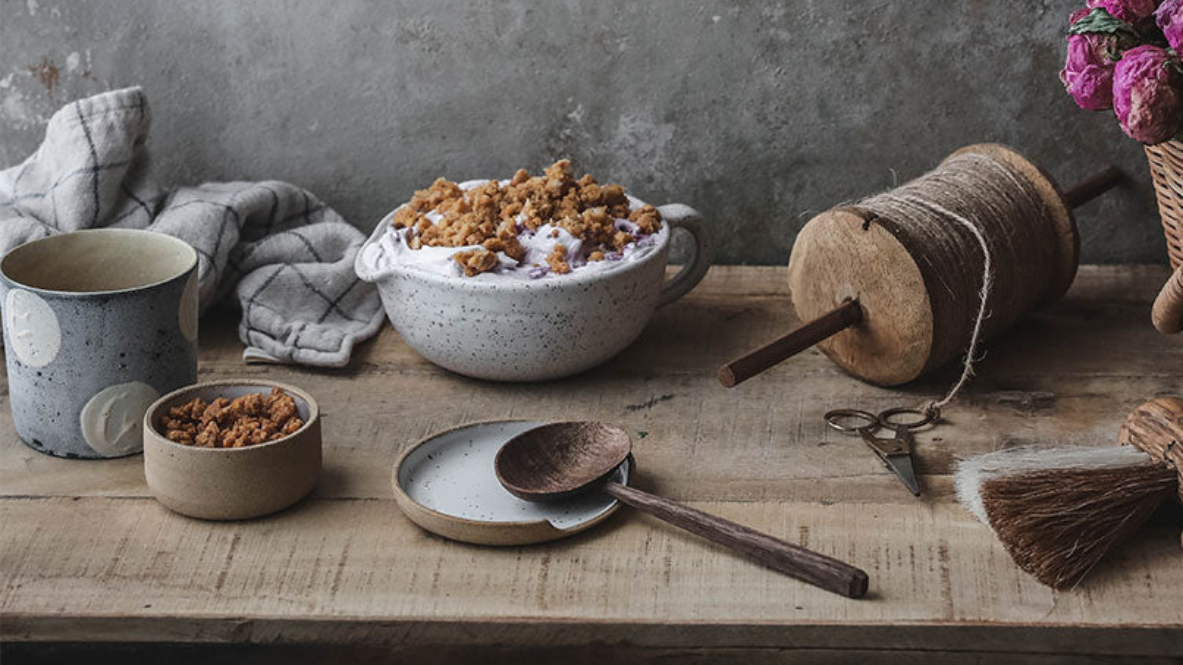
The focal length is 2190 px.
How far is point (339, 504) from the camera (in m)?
0.985
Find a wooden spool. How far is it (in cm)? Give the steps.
Position in the image: (904, 285)
Edges: (725, 379), (1119, 176)
Size in the image = sqrt((1119 - 725)^2 + (379 - 176)^2) = 443 px
Real size: about 22.3 cm
Depth = focal length * real size / size in the image = 2190 * 22.3 / 443 = 110.2 cm
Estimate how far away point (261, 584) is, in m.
0.925
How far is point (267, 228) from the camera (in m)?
1.214
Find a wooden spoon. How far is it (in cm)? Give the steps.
Position in the image: (603, 452)
Edges: (507, 441), (865, 587)
Size in the image = sqrt((865 - 507)^2 + (587 - 441)^2) = 387 px
Real size: about 17.4 cm
Depth = focal length * real size / size in the image = 2190 * 17.4 / 387 = 98.5 cm
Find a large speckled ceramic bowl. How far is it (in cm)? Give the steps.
Position in the image: (533, 309)
Edges: (392, 323), (700, 279)
Size in the image = sqrt((700 - 392)^2 + (323 - 279)^2) = 311 px
Real size: about 15.4 cm
Depth = focal length * real size / size in the image = 2190 * 15.4 / 311 = 108.4 cm
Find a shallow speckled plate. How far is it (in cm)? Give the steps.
Position in the image: (477, 493)
Edges: (392, 470), (606, 517)
Size in the image = sqrt((606 - 392)^2 + (517 - 470)^2) = 219 px
Real size: about 9.9 cm
Depth = focal length * real size / size in the image = 2190 * 9.9 / 219 = 99.0 cm
